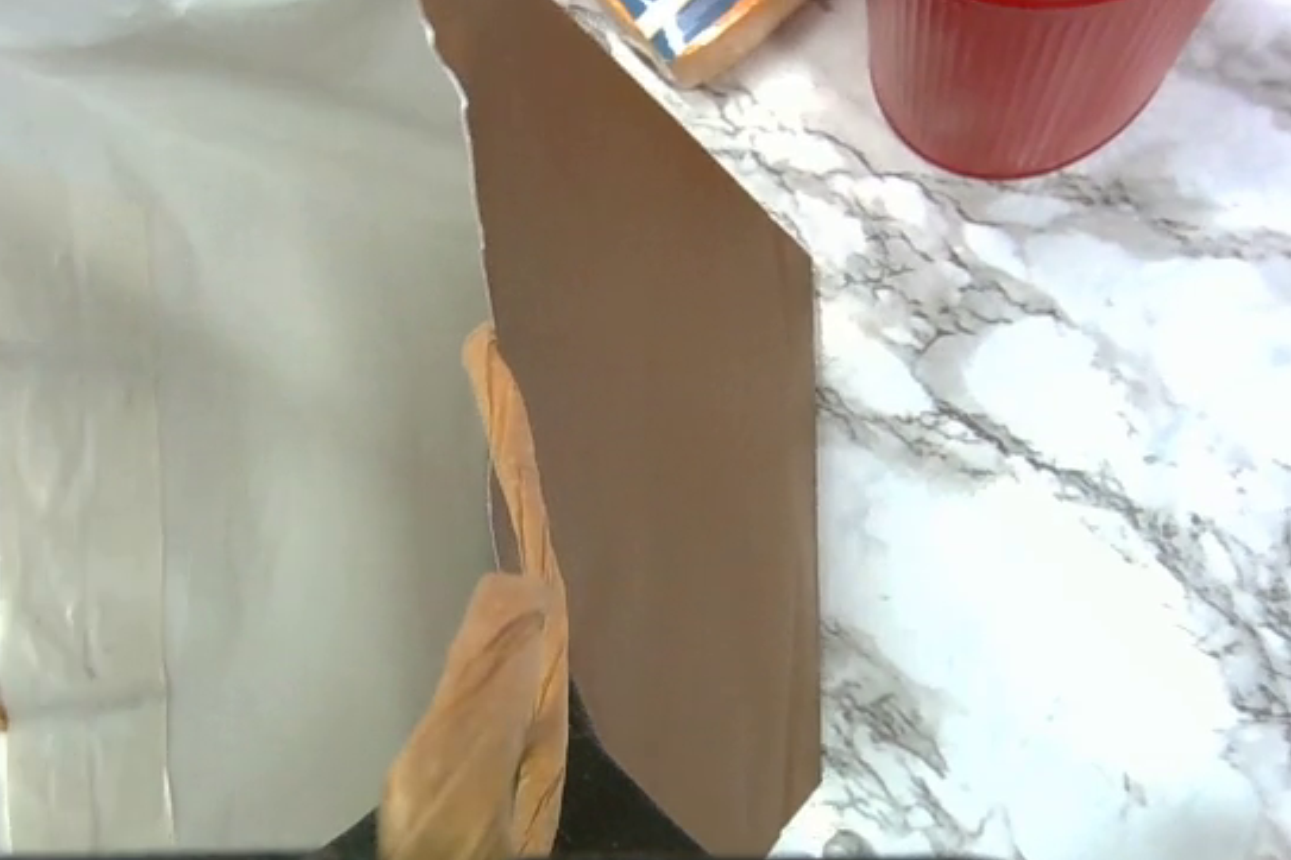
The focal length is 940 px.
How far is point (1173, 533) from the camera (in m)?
0.34
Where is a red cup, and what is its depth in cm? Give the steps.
Position in the image: (1004, 86)
Edge pixels: (873, 85), (1159, 85)
Size in pixels = 1159 − 873 = 286 px
Physical size ≈ 9.2 cm
Depth = focal length × physical size ÷ size in pixels = 940 × 9.2 ÷ 286 = 30.2 cm
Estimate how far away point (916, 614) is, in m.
0.37
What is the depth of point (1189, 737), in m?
0.34
